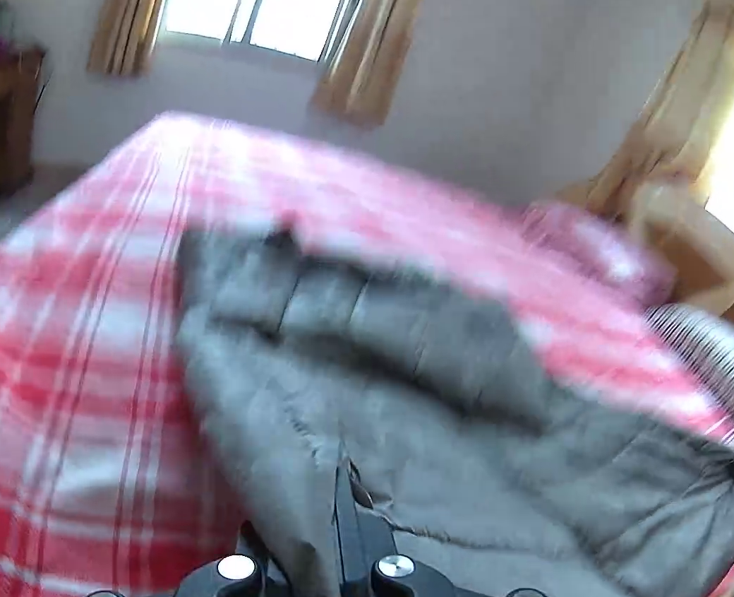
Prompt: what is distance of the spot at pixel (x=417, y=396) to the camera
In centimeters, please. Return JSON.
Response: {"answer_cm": 28.5}

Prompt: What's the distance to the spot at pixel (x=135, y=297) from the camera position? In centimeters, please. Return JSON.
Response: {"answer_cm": 39.2}

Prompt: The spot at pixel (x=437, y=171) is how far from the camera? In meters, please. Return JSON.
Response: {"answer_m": 2.510}

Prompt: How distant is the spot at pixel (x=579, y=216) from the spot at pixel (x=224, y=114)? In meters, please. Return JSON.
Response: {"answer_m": 1.758}

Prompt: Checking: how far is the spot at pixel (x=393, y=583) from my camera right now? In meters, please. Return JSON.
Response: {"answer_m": 0.070}

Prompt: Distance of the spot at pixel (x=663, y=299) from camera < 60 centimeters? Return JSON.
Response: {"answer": false}

